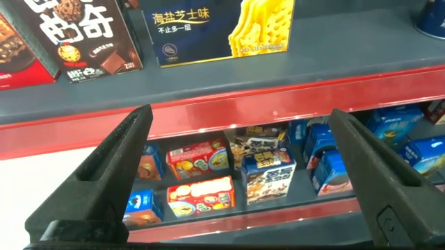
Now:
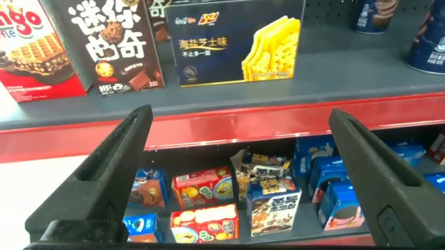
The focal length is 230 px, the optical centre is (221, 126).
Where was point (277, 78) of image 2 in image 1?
[269, 52]
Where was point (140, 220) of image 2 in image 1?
[137, 197]
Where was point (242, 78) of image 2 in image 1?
[230, 54]
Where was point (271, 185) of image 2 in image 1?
[265, 158]
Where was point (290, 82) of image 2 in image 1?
[284, 57]
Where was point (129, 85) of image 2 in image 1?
[102, 69]
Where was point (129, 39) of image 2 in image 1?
[92, 15]
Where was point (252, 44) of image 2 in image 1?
[239, 15]
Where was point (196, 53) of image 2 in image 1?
[174, 28]
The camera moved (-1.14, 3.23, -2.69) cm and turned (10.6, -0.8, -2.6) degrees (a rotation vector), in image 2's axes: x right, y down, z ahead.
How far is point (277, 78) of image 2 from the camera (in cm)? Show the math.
Same point in image 1: (269, 52)
Lens distortion: small
Corrected for the turn = (269, 52) rotated by (-10.6, 0.8, 2.6) degrees = (273, 99)
Parallax in y = 99 - 78 = 21 px
Pixels from centre = 99 - 126 = -27 px
Depth = (focal length * move down - pixels from centre * move ahead) / parallax = (230 * 3.23 - (-27) * (-2.69)) / 21 = (742.9 - 72.63) / 21 = 670.27 / 21 = 31.9 cm
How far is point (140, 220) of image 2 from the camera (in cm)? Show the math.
Same point in image 1: (137, 197)
Lens distortion: small
Corrected for the turn = (137, 197) rotated by (-10.6, 0.8, 2.6) degrees = (130, 242)
Parallax in y = 242 - 220 = 22 px
Pixels from centre = 242 - 126 = 116 px
Depth = (focal length * move down - pixels from centre * move ahead) / parallax = (230 * 3.23 - 116 * (-2.69)) / 22 = (742.9 - (-312.04)) / 22 = 1054.94 / 22 = 48.0 cm
